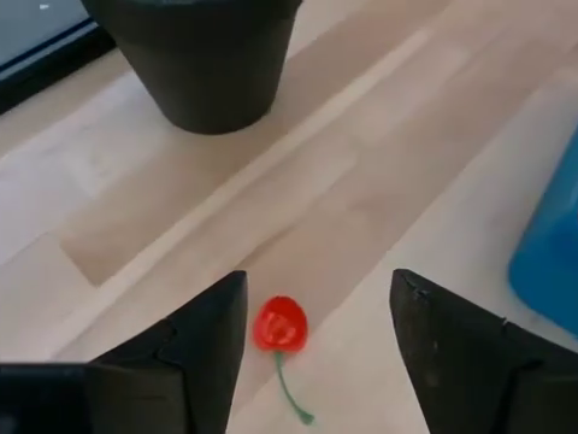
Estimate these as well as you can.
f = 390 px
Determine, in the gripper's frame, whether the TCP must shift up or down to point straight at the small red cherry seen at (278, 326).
Down

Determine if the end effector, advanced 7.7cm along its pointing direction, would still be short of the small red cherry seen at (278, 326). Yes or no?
No

